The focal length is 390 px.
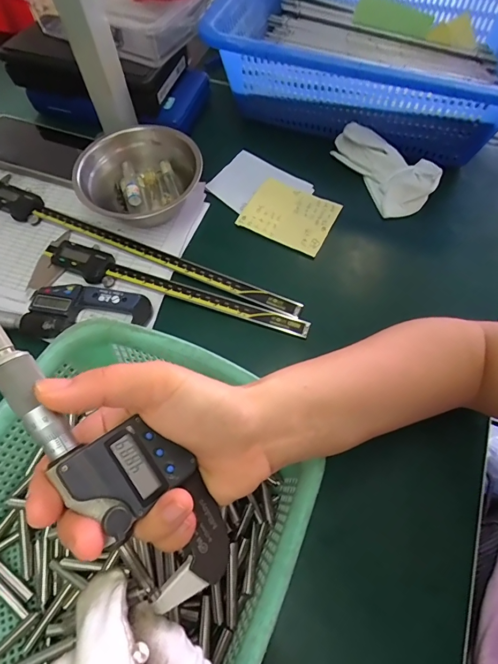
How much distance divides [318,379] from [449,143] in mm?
339

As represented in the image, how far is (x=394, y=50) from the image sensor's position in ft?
1.489

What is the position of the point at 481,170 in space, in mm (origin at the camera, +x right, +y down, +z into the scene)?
(260, -181, 432)

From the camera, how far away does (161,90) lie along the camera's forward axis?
43.4 centimetres

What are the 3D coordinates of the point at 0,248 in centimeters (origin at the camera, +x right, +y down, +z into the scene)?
(-26.6, -9.0, 41.4)

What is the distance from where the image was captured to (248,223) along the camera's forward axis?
415mm

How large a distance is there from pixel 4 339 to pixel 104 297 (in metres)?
0.197

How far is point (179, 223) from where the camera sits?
423mm

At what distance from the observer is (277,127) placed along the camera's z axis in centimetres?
46.9

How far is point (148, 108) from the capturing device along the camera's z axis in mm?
434

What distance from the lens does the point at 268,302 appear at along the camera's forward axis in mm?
372

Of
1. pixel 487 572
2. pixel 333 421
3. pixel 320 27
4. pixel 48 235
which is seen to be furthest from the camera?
pixel 320 27

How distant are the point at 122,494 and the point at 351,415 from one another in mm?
130

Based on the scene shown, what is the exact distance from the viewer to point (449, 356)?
257mm

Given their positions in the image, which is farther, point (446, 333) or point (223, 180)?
point (223, 180)

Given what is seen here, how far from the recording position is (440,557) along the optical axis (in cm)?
28.9

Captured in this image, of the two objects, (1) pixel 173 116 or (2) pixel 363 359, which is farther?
(1) pixel 173 116

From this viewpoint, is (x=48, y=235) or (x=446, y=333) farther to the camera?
(x=48, y=235)

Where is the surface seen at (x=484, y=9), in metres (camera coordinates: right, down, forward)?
(0.261, -0.357, 0.427)

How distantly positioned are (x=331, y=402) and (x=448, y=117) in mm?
329

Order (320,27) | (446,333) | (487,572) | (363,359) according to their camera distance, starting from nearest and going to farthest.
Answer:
1. (363,359)
2. (446,333)
3. (487,572)
4. (320,27)

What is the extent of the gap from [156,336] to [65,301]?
134mm

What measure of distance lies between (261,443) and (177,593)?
0.259ft
